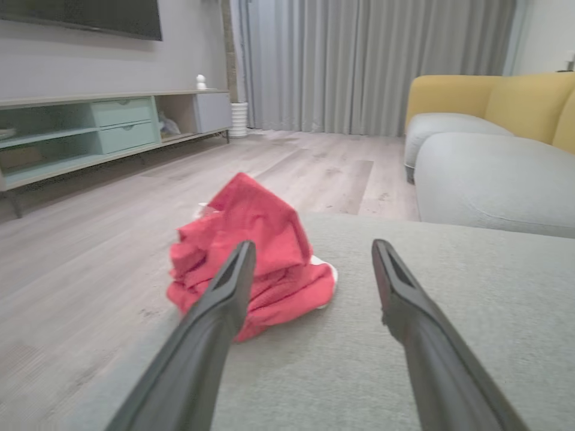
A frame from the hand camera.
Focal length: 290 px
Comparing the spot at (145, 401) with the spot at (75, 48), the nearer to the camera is the spot at (145, 401).
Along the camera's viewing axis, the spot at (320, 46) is 340cm out.
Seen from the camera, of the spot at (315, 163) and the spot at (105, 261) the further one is the spot at (315, 163).
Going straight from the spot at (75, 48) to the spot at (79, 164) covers 84cm.
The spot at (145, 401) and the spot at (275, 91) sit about 401cm from each other.
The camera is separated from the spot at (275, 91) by 374cm.
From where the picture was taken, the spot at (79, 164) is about 163cm away.
